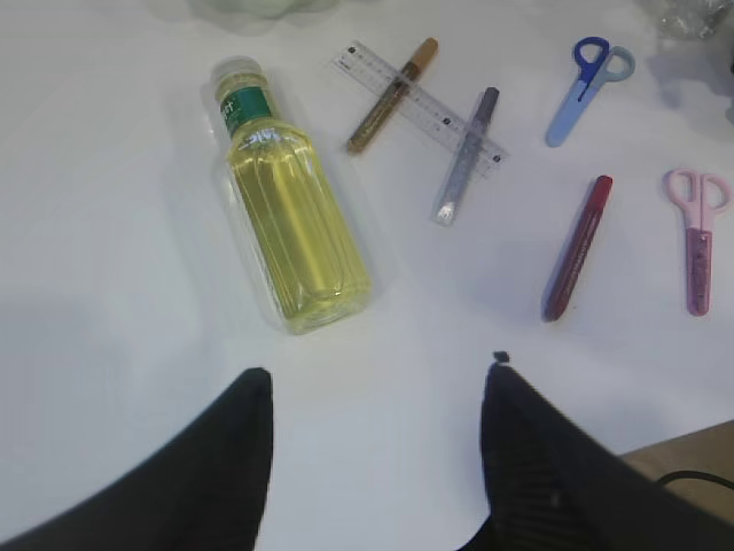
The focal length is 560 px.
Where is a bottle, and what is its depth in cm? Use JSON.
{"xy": [314, 269], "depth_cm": 35.2}
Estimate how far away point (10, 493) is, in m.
0.345
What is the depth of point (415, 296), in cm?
40.9
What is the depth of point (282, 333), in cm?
39.2
